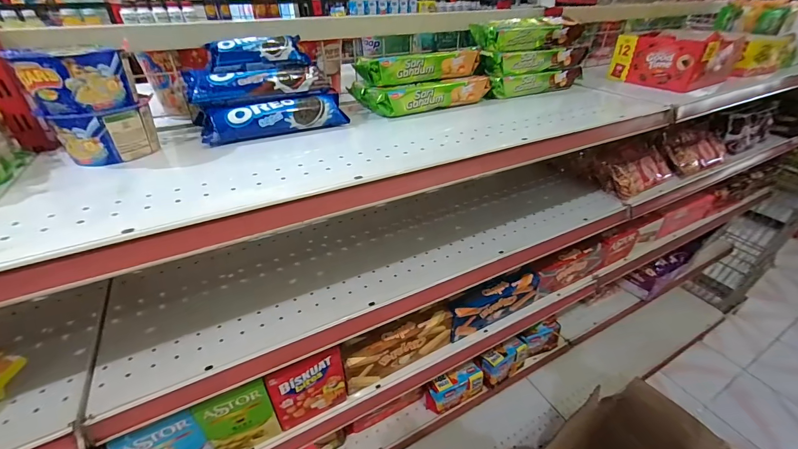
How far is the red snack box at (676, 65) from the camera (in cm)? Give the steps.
Opposite edges: (612, 58), (735, 63)
Physical size ~ 24.6 cm
Size in the image = sqrt((735 - 612)**2 + (63 - 58)**2) = 123 px
Focal length ~ 350 px
Depth = focal length * physical size / size in the image = 350 * 24.6 / 123 = 70.0 cm
